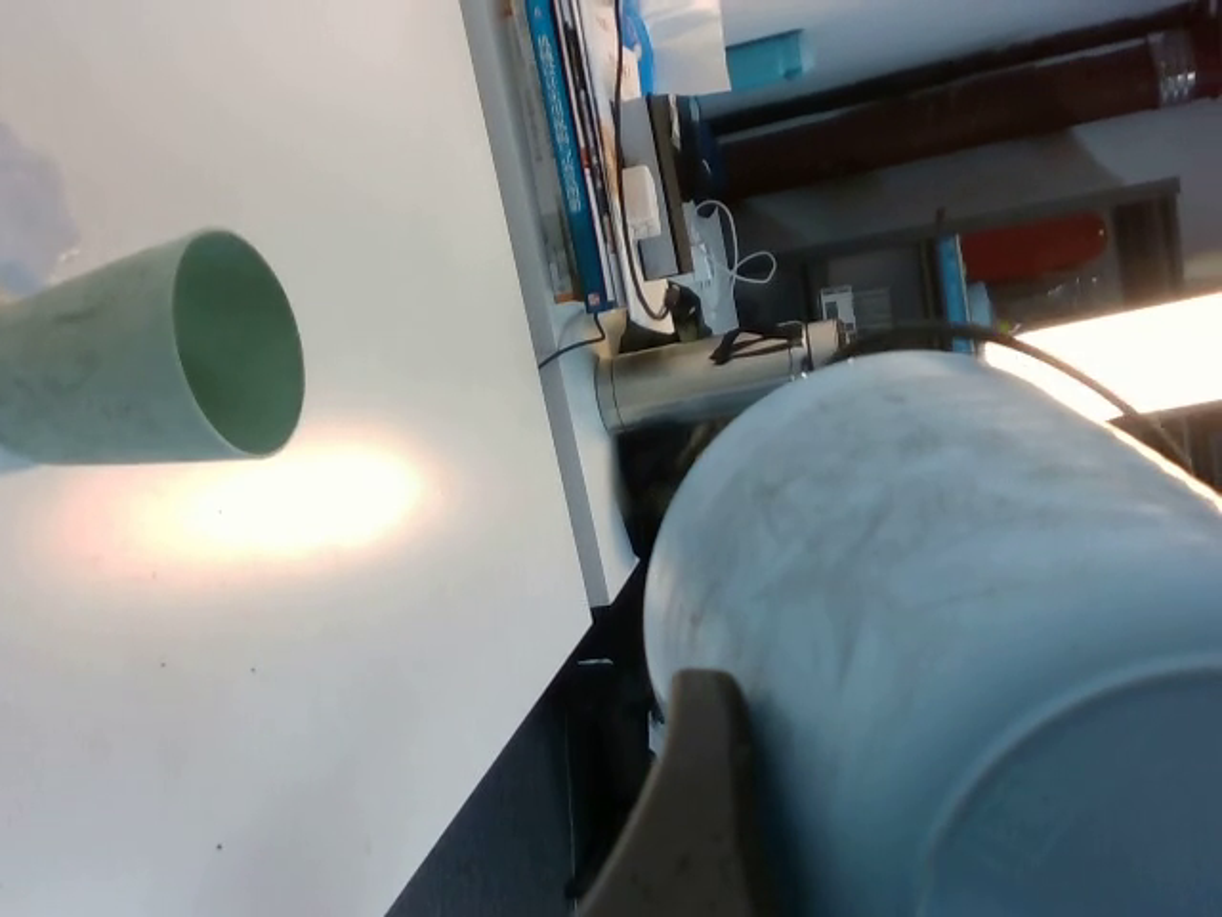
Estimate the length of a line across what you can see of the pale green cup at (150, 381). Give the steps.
True size ≈ 6.8 cm
Edges: (146, 251), (154, 461)
Apparent size = √((154 - 146)² + (461 - 251)²) = 210 px
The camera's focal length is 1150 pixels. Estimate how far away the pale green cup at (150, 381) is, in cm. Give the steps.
Depth = focal length · true size / apparent size = 1150 · 6.8 / 210 = 37.2 cm
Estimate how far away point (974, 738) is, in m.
0.09
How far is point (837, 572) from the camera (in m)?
0.11
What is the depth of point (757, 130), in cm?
249.1
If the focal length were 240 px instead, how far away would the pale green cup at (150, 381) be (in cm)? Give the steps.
Depth = focal length · true size / apparent size = 240 · 6.8 / 210 = 7.8 cm
